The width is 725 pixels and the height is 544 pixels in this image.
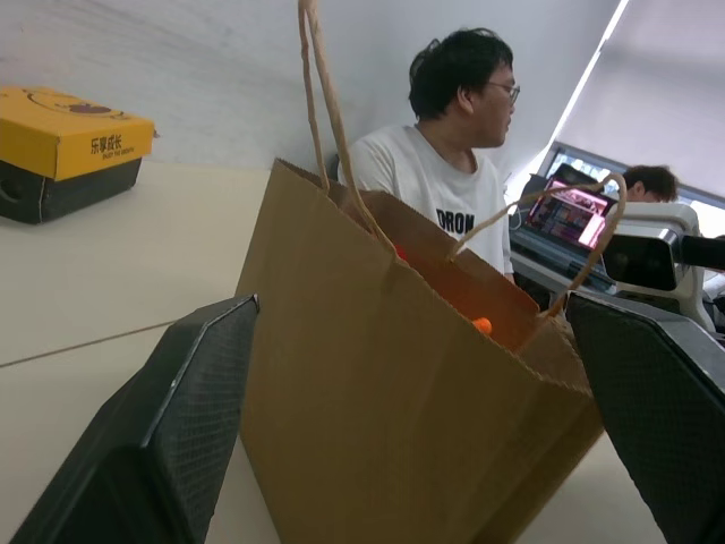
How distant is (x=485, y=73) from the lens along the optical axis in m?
0.888

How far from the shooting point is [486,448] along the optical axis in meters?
0.123

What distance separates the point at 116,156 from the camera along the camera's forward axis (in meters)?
0.480

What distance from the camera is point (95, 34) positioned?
62.1 centimetres

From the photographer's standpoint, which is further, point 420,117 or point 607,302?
point 420,117

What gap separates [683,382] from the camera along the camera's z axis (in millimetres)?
65

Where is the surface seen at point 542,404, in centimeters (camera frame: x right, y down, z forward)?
(4.6, 3.2, 11.3)

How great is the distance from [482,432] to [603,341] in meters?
0.050

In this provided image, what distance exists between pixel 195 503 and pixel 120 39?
0.771m

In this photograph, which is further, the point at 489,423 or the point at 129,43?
the point at 129,43

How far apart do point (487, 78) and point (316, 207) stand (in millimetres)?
837

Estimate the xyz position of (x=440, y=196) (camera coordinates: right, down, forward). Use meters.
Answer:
(0.173, -0.174, 0.962)

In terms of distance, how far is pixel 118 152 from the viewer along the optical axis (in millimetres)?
484

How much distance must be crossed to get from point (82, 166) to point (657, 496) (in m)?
0.493

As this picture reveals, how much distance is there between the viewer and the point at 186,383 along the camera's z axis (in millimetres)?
64

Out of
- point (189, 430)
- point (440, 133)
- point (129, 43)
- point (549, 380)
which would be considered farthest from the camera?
point (440, 133)

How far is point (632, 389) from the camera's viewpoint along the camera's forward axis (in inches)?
3.04

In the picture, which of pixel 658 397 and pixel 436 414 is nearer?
pixel 658 397

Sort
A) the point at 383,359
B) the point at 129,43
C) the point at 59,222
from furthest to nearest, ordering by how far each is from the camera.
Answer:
the point at 129,43 > the point at 59,222 > the point at 383,359

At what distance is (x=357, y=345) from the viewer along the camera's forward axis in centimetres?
16.7

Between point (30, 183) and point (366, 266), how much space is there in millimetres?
377

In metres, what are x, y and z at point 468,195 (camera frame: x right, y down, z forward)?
(0.243, -0.183, 0.998)
